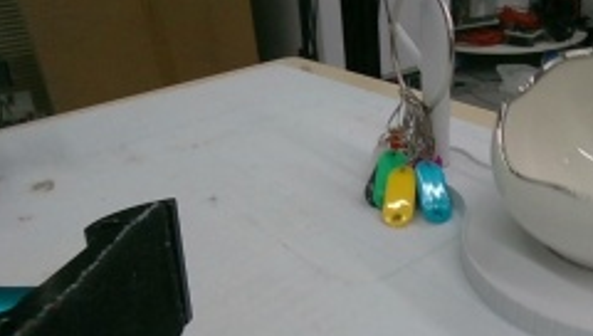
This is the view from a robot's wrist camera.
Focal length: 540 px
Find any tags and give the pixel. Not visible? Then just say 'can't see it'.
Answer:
[403, 186]
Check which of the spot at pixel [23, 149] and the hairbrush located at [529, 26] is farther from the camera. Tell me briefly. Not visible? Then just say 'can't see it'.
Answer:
can't see it
